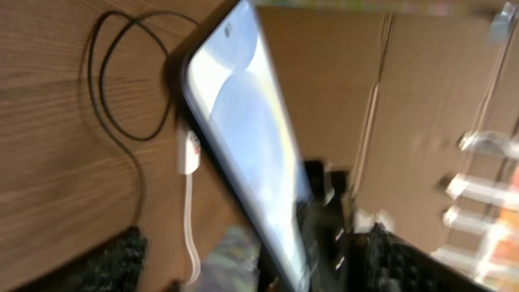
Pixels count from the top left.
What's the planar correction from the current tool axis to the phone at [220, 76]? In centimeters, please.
left: 1.2 cm, then up: 5.5 cm
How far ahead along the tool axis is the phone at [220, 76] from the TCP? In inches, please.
approx. 0.6 in
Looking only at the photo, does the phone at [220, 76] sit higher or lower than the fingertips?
higher
